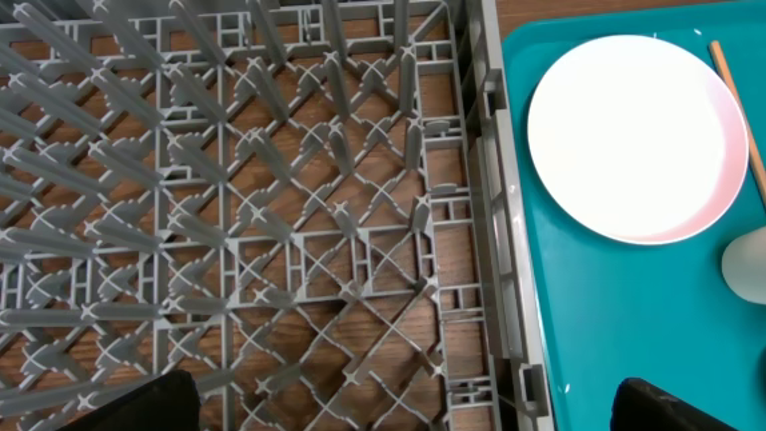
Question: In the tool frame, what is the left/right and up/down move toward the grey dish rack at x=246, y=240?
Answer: 12.8cm to the left, then 7.9cm down

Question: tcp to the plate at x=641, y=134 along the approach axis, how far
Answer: 31.2cm

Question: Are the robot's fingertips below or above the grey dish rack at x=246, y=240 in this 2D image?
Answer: below

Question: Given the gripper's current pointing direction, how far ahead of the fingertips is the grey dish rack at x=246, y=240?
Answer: 23.9cm

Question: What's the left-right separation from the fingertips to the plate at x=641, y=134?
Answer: 20.6cm to the right

